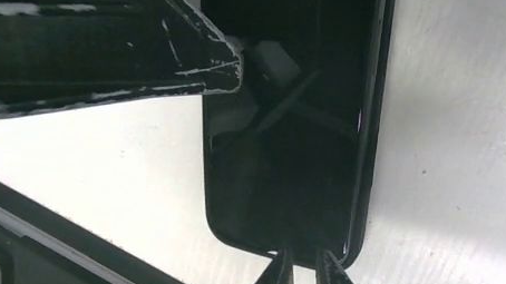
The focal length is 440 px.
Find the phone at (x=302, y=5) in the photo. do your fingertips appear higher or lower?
In the photo, the fingertips appear lower than the phone at (x=302, y=5).

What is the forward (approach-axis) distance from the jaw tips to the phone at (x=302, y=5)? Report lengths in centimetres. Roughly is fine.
Roughly 8 centimetres ahead of the tips.

